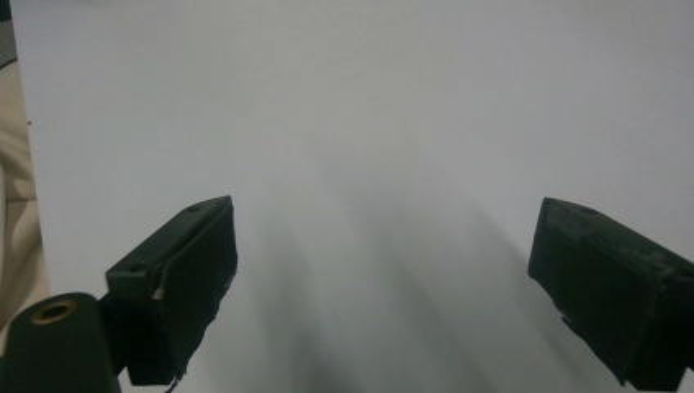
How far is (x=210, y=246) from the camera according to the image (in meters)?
0.078

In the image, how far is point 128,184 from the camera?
0.161 metres

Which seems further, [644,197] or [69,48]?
[69,48]

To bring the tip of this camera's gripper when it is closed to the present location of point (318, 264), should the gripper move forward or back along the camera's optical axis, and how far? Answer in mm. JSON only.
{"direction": "forward", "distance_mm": 28}

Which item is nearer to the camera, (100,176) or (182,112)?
(100,176)

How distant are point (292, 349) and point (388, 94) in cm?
13.7

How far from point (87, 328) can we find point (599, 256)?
0.305 feet

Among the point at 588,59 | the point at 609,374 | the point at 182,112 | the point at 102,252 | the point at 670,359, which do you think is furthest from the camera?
the point at 588,59

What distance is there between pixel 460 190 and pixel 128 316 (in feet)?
0.443

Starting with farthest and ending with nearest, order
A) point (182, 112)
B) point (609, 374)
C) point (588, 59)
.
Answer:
point (588, 59)
point (182, 112)
point (609, 374)

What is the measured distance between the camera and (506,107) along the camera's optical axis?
19.0 centimetres

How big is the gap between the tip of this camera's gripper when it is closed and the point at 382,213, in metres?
0.041

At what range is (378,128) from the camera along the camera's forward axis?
0.593 feet

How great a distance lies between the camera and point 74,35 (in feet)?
0.731

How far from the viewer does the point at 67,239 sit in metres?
0.145

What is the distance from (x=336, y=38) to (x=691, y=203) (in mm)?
201

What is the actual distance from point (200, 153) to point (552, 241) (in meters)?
0.151

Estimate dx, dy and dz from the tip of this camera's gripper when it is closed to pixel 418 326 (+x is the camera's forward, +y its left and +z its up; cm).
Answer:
(1.5, -1.7, -4.0)

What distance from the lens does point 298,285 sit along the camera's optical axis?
136 millimetres

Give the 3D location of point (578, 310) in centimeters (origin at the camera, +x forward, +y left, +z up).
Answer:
(7.7, -5.0, -2.5)

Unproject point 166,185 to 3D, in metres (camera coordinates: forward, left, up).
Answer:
(0.160, 0.082, 0.005)

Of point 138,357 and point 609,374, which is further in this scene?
point 609,374

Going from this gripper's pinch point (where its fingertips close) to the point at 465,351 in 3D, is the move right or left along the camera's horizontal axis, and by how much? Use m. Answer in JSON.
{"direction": "right", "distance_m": 0.032}

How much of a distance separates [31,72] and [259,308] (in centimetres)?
20.0

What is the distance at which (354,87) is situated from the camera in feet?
0.649

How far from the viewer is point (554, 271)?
0.271 feet

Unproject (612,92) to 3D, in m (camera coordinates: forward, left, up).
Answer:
(0.197, -0.149, 0.058)
